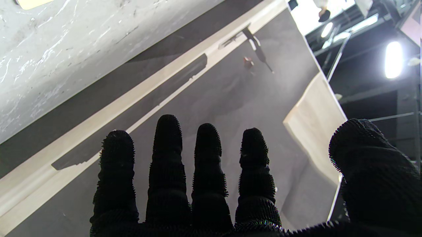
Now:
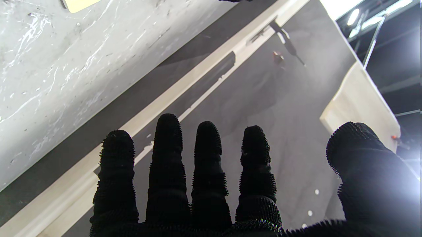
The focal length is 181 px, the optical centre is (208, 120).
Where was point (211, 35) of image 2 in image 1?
[185, 36]
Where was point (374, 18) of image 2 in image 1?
[343, 33]
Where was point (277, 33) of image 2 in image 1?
[249, 40]
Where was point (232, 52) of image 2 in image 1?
[204, 54]
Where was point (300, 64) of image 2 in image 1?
[269, 71]
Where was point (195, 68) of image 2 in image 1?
[166, 67]
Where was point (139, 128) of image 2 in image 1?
[104, 123]
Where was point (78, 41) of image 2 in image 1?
[33, 35]
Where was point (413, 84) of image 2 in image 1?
[372, 96]
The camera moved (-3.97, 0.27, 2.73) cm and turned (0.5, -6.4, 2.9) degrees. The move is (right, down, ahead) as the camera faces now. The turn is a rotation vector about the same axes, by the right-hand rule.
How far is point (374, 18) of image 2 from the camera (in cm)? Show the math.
In image 1: (343, 33)
Lens distortion: small
With the camera's turn undone = (343, 33) rotated by (-0.5, 6.4, -2.9) degrees = (372, 19)
Disparity in x = 372 - 374 = -2 px, too small to triangulate
Estimated depth: about 288.3 cm
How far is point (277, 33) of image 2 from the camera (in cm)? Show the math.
In image 1: (249, 40)
Lens distortion: small
With the camera's turn undone = (249, 40) rotated by (-0.5, 6.4, -2.9) degrees = (266, 37)
Disparity in x = 266 - 277 = -11 px
Pixels from centre = 266 - 208 = 58 px
Depth = (focal length * move right - pixels from centre * move ahead) / disparity = (181 * (-3.97) - 58 * 2.73) / (-11) = (-718.57 - 158.34) / (-11) = -876.91 / (-11) = 79.7 cm
